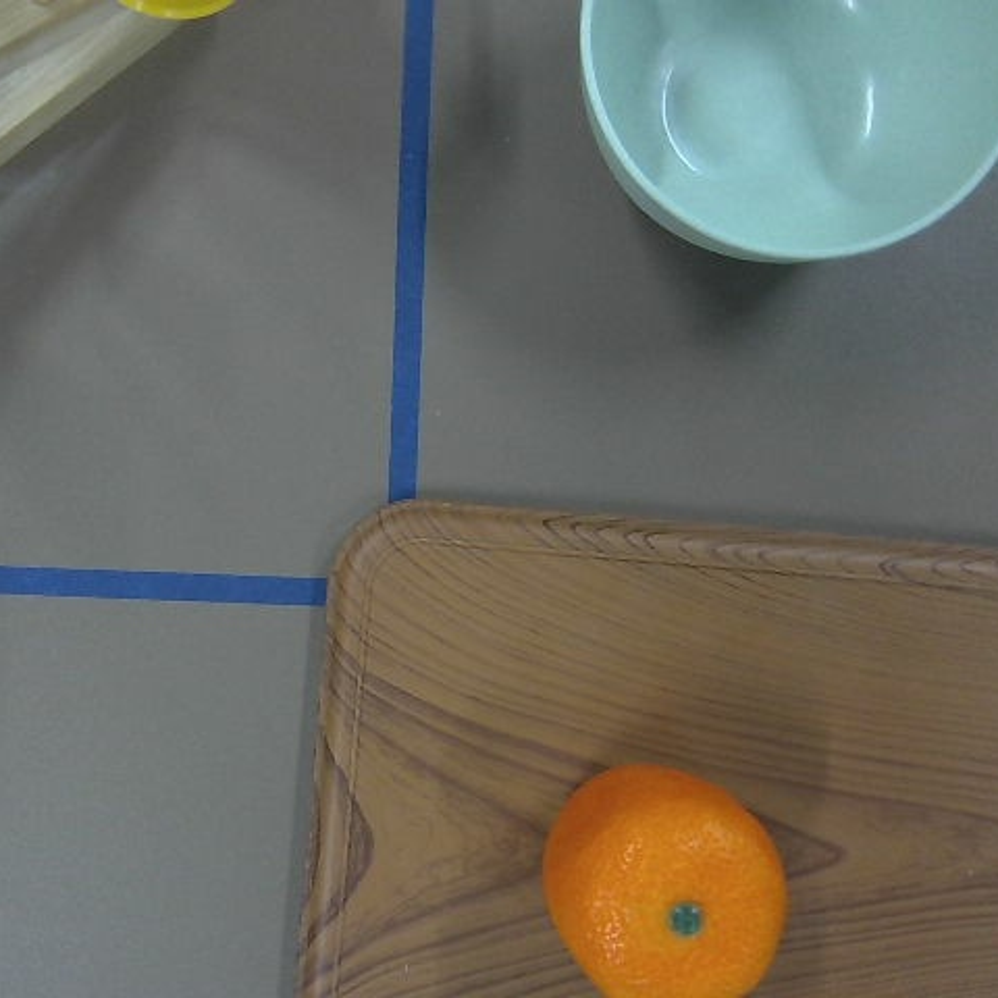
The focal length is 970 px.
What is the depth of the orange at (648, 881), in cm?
28.2
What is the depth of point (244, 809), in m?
0.338
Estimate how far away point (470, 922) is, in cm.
32.1
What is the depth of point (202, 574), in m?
0.341
